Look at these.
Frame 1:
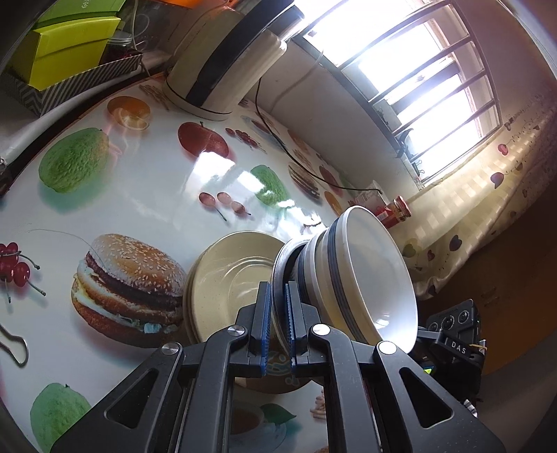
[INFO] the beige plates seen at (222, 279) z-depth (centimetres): 16.3
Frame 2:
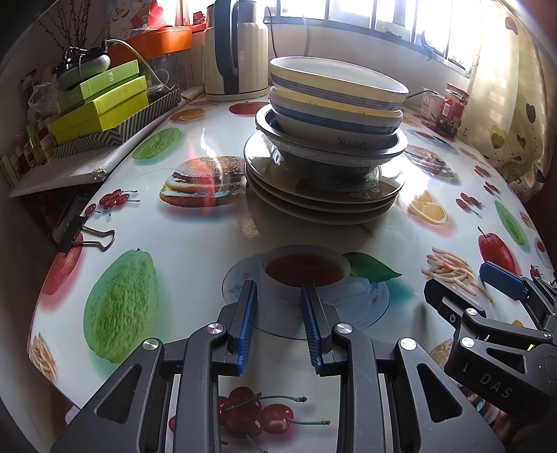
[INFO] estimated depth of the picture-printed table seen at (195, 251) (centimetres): 14.9
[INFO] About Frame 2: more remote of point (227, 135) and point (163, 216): point (227, 135)
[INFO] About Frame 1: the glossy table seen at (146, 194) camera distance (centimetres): 17.4
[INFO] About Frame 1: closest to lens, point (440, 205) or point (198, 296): point (198, 296)
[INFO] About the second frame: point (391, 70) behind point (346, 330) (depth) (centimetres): 37.0
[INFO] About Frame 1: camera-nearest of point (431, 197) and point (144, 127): point (144, 127)
